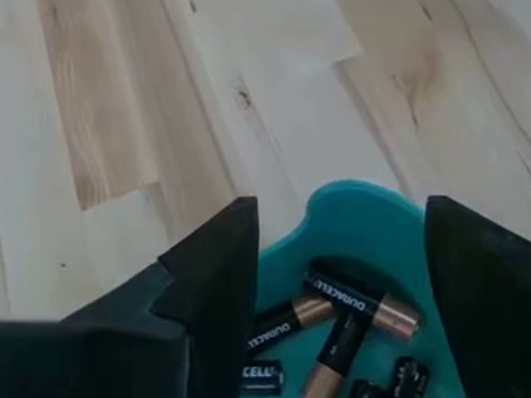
> is it lined up with the teal bin seen at column 364, row 223 within 2 cm or not
Answer in JSON.
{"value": false}
> Required end-effector translation to the small dark battery seen at column 263, row 380 (centimetres)? No need to be exact. Answer in JSON. Positive means right and up and forward.
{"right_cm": -2, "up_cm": -11, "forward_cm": 6}
